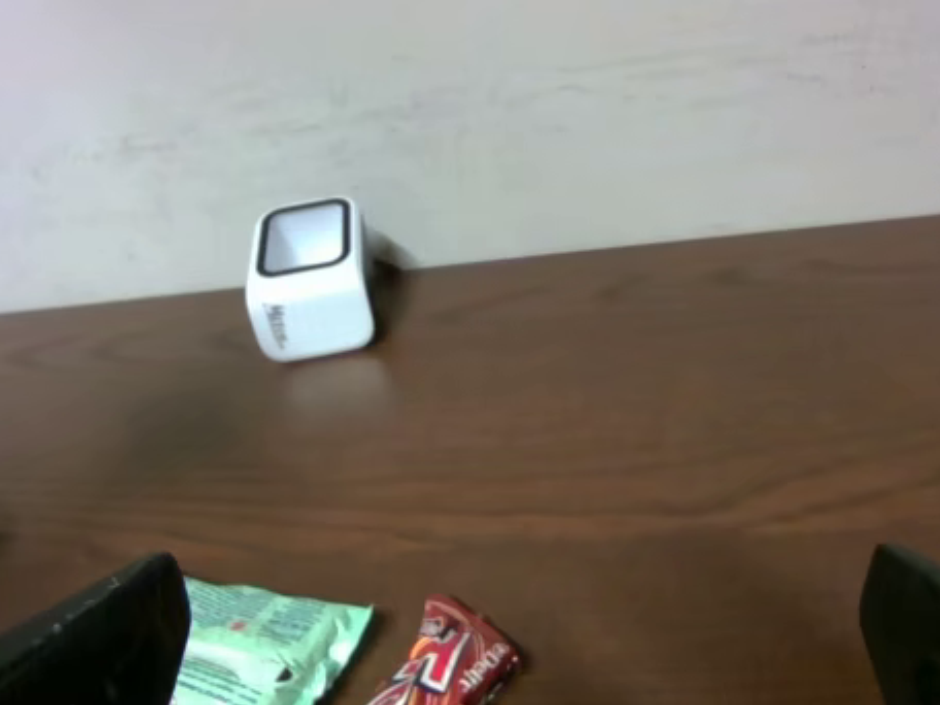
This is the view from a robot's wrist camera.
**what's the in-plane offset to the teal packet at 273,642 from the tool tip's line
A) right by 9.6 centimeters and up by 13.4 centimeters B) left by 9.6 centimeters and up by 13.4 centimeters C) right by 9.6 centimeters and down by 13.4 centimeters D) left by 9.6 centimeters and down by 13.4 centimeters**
D) left by 9.6 centimeters and down by 13.4 centimeters

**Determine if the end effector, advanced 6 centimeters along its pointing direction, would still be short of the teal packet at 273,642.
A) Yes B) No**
A) Yes

